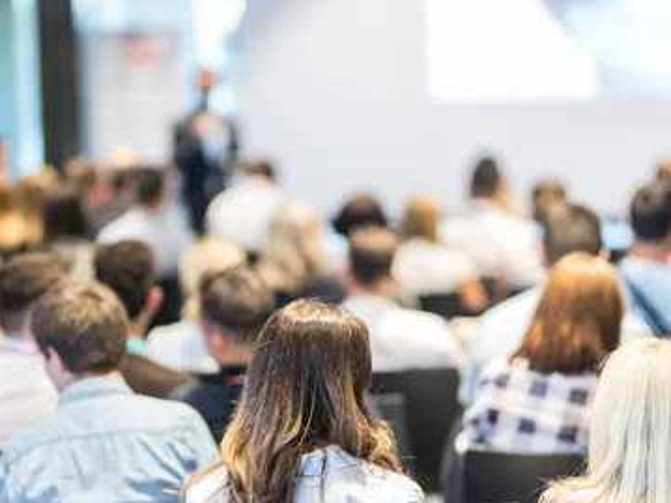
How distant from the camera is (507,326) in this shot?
16.3 ft

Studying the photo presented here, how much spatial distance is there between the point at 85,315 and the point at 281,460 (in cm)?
112

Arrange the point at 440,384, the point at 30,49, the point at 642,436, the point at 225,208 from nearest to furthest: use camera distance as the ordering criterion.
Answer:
the point at 642,436
the point at 440,384
the point at 225,208
the point at 30,49

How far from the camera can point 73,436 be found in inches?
138

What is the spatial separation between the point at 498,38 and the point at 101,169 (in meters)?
3.00

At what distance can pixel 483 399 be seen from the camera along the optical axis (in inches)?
158

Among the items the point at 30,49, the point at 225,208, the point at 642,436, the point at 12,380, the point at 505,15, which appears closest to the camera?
the point at 642,436

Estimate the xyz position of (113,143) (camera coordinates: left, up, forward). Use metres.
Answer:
(2.10, 1.02, 15.37)

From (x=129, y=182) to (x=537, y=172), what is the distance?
3407 mm

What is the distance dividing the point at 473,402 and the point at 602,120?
7427mm

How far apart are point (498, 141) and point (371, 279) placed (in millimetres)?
6255

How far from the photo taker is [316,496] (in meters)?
2.68

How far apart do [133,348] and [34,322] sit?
1.01m

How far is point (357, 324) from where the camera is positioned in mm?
2758

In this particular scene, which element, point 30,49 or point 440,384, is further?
point 30,49

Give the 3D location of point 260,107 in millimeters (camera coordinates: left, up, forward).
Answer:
(568, 1094, 12324)

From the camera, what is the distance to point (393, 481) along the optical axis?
8.84 ft

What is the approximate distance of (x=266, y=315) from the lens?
4.20 meters

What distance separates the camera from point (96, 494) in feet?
11.4

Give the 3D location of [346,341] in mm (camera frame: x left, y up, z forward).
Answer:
(-19, -151, 2723)

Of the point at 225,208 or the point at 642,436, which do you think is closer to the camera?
the point at 642,436

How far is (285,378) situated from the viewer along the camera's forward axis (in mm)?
2706

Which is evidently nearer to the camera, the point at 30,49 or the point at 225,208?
the point at 225,208
